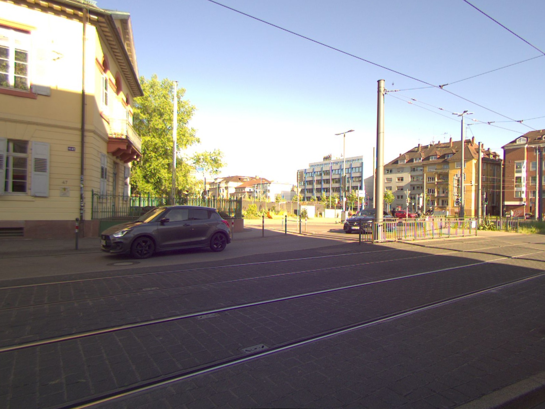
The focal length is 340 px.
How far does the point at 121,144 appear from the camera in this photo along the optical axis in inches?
658

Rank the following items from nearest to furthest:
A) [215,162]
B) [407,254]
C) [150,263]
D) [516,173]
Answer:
[150,263] → [407,254] → [215,162] → [516,173]

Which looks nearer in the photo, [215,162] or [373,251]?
[373,251]

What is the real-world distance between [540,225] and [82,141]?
2967cm

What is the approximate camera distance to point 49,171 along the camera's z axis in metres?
13.4

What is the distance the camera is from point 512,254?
33.6 feet

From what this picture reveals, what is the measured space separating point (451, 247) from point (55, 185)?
49.6ft

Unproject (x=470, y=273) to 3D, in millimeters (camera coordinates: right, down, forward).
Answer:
(4216, 1403, 7023)

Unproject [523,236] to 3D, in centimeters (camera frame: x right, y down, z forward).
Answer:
(1247, 154, 1631)

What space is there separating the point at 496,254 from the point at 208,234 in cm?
884

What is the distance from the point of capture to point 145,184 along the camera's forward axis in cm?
5399

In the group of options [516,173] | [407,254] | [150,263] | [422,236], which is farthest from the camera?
[516,173]

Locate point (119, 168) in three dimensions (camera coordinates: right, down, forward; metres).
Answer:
(-9.06, -2.04, 20.16)

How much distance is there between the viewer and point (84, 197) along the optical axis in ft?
46.1

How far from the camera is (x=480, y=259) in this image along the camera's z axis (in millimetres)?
8952

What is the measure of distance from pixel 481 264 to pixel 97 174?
1522cm

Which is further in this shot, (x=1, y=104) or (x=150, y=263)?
(x=1, y=104)

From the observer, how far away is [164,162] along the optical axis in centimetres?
5593

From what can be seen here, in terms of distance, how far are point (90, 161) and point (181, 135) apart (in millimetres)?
39573

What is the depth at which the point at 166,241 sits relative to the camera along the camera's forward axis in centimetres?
994

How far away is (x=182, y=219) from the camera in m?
10.3

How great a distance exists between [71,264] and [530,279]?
10.1 metres

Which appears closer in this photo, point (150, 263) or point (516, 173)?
point (150, 263)
